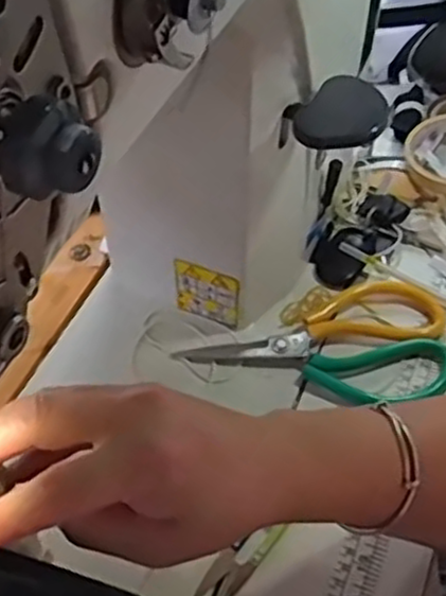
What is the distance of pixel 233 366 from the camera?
1.787 feet

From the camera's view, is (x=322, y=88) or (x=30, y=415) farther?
(x=322, y=88)

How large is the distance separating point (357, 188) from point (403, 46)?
164 mm

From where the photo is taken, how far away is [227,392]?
54.0cm

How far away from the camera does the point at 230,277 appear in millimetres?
521

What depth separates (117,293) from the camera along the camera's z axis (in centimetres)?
58.4

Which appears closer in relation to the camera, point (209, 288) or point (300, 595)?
point (300, 595)

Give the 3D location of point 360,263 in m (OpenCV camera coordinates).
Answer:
(0.107, -0.027, 0.588)

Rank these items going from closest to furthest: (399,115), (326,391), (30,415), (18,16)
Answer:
(18,16) → (30,415) → (326,391) → (399,115)

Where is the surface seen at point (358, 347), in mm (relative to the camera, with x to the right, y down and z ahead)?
(99, 36, 553)

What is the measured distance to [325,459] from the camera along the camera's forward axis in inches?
14.01

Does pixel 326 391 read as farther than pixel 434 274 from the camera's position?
No

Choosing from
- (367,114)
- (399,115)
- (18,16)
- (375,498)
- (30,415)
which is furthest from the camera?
(399,115)

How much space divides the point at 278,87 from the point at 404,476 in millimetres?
213

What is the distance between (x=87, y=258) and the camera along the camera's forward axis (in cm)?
60.5

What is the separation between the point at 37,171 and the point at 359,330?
1.369 feet

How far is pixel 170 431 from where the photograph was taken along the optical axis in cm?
30.6

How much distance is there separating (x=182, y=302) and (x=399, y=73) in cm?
32.4

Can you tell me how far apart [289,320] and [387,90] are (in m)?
0.276

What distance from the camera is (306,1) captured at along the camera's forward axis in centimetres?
61.2

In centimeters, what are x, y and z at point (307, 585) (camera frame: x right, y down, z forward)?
(5.0, 16.8, 45.4)

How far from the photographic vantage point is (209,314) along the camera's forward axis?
22.23 inches

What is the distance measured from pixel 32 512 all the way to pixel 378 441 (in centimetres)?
16.9
